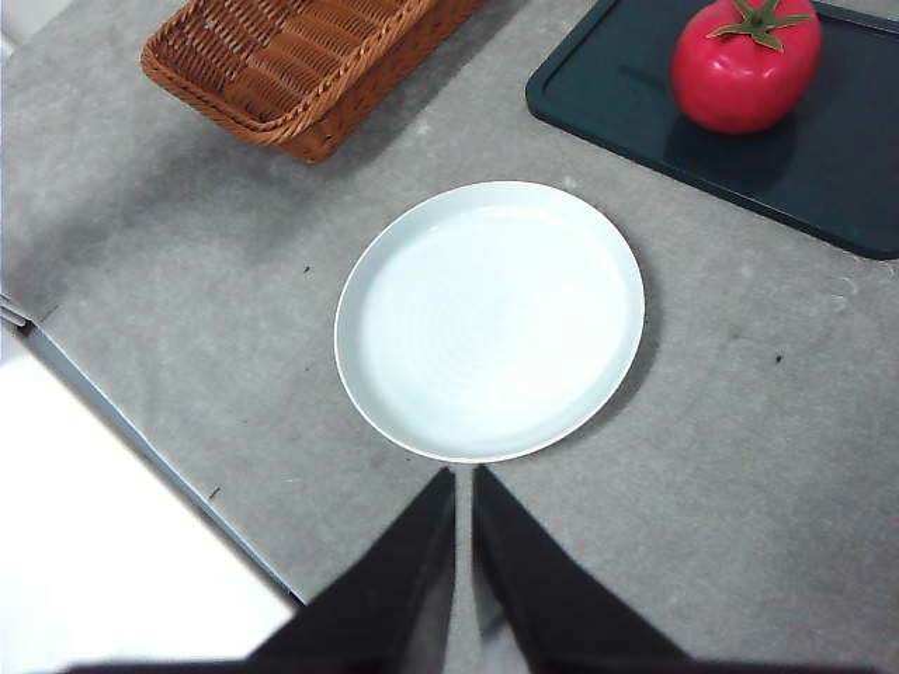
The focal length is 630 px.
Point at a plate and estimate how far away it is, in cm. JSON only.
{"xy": [490, 318], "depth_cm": 38.5}
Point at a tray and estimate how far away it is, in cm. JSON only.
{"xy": [843, 156], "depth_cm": 37.2}
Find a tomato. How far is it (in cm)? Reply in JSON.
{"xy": [745, 66], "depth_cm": 34.6}
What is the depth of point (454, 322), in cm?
39.0
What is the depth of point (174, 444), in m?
0.41
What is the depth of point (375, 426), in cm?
35.9
